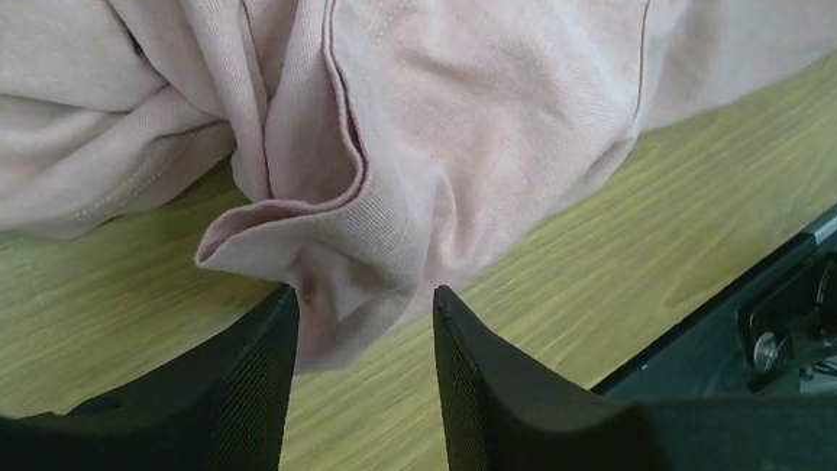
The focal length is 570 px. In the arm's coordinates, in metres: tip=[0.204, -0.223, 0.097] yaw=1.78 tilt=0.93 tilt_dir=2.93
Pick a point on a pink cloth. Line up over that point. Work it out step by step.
Pink cloth: at (422, 60)
Spot straight below the gripper: (361, 298)
Error right in the picture ≈ 0.029 m
Error up in the picture ≈ 0.069 m
Picture right, in the arm's axes = (cos(yaw), sin(yaw)) = (cos(1.78), sin(1.78)) = (-0.208, 0.978)
Picture up, in the arm's axes = (-sin(yaw), cos(yaw)) = (-0.978, -0.208)
Move = error right × picture right + error up × picture up = 0.029 × (-0.208, 0.978) + 0.069 × (-0.978, -0.208) = (-0.074, 0.014) m
Target = tip + move = (0.204, -0.223) + (-0.074, 0.014) = (0.130, -0.209) m
Length of the move = √((-0.074)² + 0.014²) = 0.075 m
Lined up before the move (within 0.02 m)? 0.075 ≥ 0.02, so no
